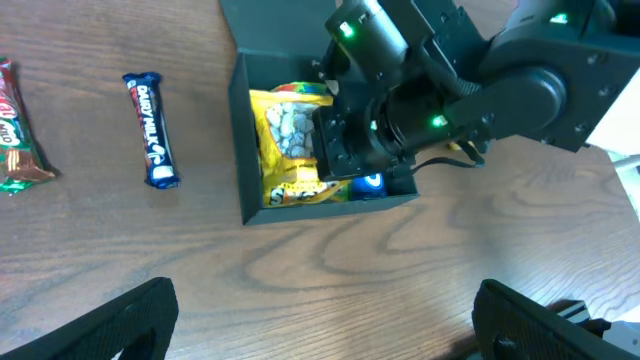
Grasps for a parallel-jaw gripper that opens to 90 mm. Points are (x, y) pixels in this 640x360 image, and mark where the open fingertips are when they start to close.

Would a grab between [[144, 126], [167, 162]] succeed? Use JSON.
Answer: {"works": false, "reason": "too_narrow"}

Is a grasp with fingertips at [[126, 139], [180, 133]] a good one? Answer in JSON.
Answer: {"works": true}

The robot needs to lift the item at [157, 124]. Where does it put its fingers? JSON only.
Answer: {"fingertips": [[131, 134], [175, 130]]}

